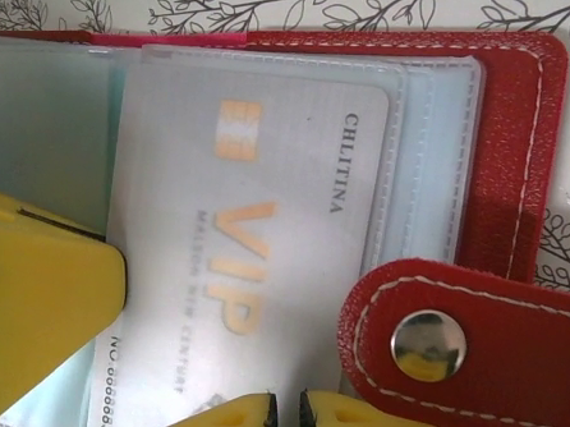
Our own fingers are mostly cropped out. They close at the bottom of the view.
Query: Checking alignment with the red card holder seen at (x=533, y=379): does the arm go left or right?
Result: right
